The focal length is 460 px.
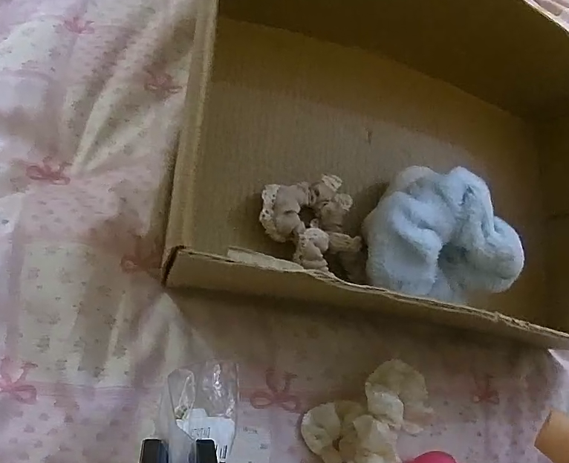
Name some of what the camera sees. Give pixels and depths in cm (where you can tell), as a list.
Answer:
- beige lace scrunchie (304, 217)
- cream scrunchie (368, 429): 17.7 cm
- tan squishy toy (568, 432)
- clear plastic bag (204, 399)
- fluffy light-blue scrunchie (442, 239): 22.4 cm

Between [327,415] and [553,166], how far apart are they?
27.3cm

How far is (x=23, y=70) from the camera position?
24.2 cm

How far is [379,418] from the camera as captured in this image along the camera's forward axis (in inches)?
7.26

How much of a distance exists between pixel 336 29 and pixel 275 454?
9.78 inches

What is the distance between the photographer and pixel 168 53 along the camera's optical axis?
29.4 cm

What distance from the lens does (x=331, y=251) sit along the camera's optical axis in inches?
9.30

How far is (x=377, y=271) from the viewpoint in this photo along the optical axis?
0.717 feet

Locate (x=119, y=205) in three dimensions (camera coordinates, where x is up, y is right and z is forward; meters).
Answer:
(0.014, -0.080, 0.216)

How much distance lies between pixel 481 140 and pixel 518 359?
0.151 metres

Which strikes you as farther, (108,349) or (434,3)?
(434,3)

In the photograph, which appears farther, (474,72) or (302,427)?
(474,72)

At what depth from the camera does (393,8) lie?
24.9 centimetres

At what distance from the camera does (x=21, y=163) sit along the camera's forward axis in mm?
222

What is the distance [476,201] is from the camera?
22.3 centimetres

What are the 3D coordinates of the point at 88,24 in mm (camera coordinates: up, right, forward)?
(157, -128, 287)

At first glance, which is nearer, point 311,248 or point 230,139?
point 311,248

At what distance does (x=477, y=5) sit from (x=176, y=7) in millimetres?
222
